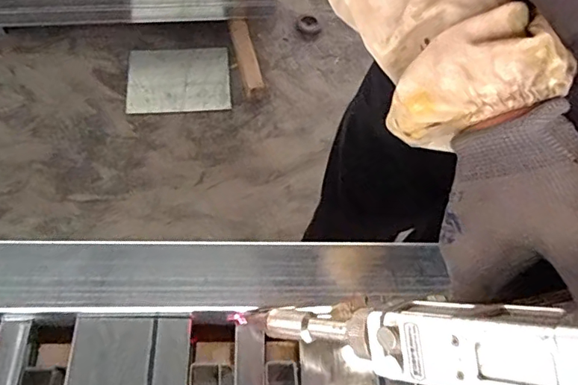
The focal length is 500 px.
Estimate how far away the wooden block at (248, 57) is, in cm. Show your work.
Edges: (235, 19), (256, 93)
Actual span ≈ 23.5 cm
Span in the image = sqrt((256 - 235)^2 + (93 - 19)^2) = 77 px
Distance = focal length * actual span / span in the image = 500 * 23.5 / 77 = 152.6 cm
